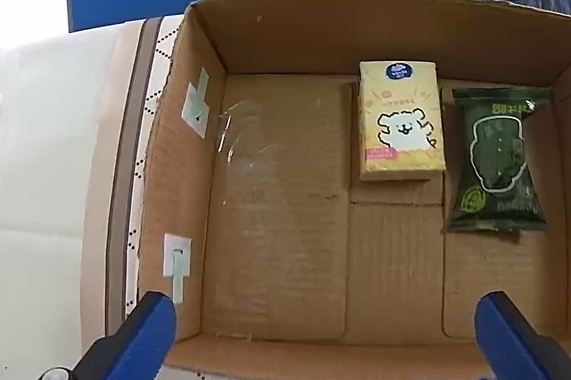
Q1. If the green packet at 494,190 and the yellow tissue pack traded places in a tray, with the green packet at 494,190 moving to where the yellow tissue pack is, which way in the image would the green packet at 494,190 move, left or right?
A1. Left.

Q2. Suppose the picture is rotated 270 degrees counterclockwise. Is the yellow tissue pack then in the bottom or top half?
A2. Bottom.

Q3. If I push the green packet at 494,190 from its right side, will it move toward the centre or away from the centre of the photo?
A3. Toward the centre.

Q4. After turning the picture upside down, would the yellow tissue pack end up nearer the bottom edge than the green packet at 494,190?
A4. Yes.

